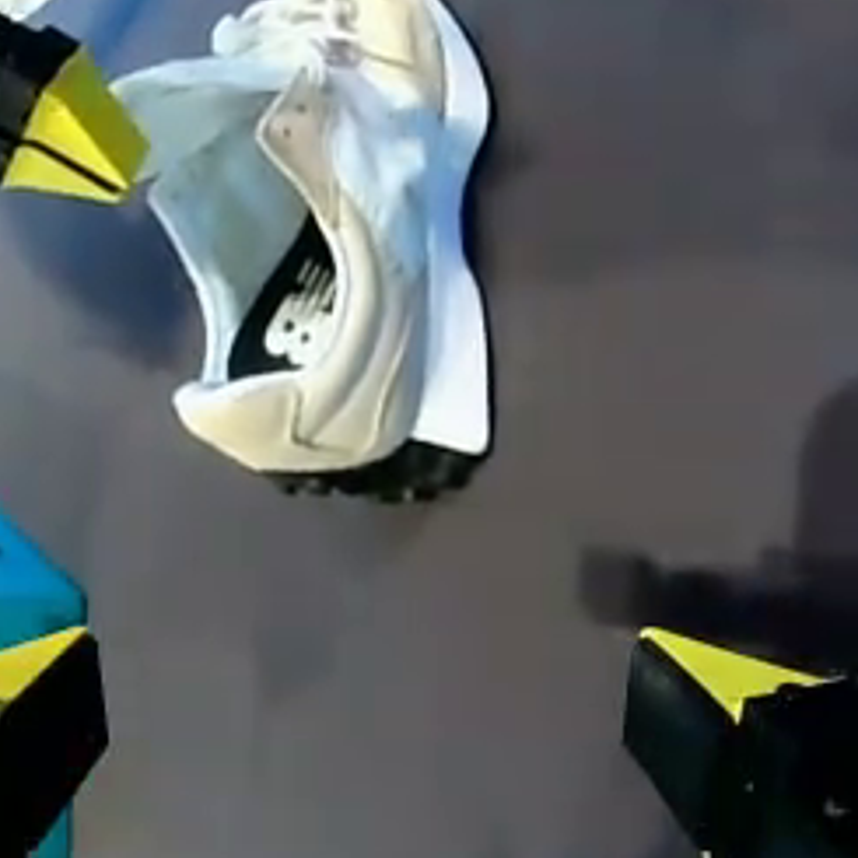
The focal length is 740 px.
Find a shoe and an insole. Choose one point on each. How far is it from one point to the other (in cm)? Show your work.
Shoe: at (316, 152), depth ≈ 27.0 cm
Insole: at (292, 313), depth ≈ 30.4 cm
Gap across the image ≈ 6.0 cm
Depth gap = 30.4 − 27.0 = 3.4 cm
Straight-line distance = √(gap across the image² + depth gap²) = √(6.0² + 3.4²) = 6.9 cm
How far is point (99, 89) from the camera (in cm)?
18.8
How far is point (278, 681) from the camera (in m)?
0.37
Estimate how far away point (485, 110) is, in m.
0.32
